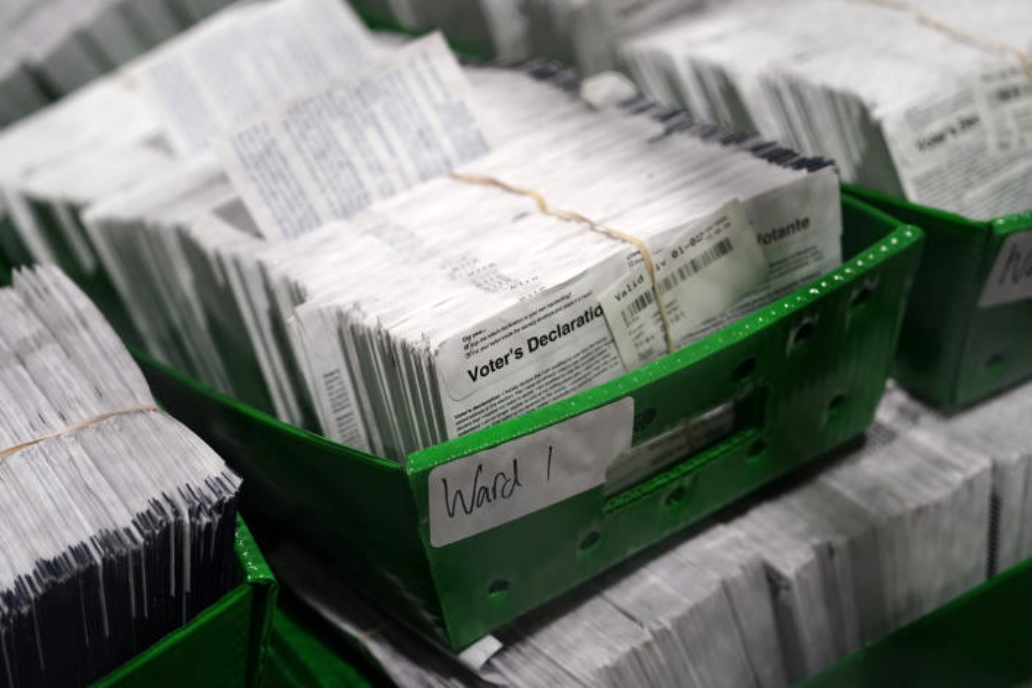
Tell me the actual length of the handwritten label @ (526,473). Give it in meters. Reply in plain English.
Around 0.103 m long.
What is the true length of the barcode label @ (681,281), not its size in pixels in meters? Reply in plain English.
Probably 0.090 m.
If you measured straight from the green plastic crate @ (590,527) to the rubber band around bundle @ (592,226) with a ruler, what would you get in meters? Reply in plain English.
My estimate is 0.150 m.
